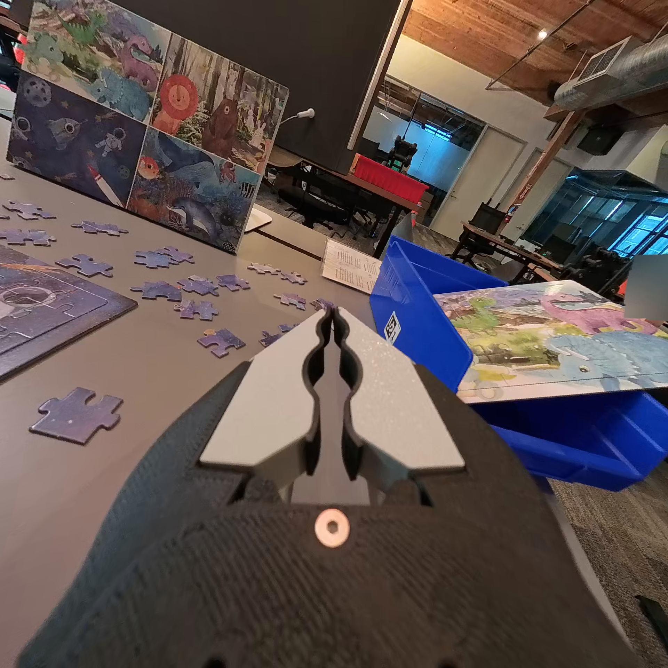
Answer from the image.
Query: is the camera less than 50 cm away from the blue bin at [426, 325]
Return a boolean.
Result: true
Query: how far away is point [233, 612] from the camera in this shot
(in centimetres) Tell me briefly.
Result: The camera is 4.1 cm from point [233, 612].
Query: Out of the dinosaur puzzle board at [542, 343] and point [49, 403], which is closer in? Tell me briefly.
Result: Point [49, 403] is closer to the camera.
